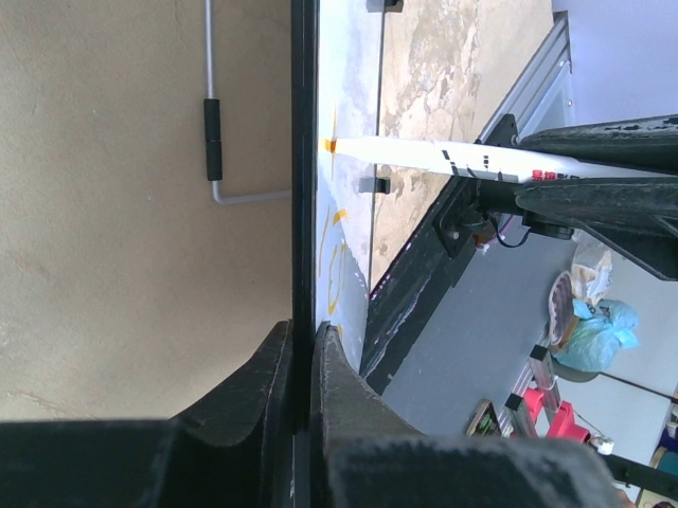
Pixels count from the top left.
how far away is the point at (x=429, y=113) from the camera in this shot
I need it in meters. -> About 0.479 m.
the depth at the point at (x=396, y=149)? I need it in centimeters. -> The depth is 13.8 cm.
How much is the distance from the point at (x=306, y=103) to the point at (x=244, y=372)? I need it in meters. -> About 0.061 m, straight-line.
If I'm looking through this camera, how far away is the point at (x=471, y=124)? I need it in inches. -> The point at (x=471, y=124) sits about 21.5 in away.
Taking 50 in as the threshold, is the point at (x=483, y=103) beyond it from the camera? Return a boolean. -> false
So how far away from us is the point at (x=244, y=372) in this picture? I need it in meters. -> 0.099 m.
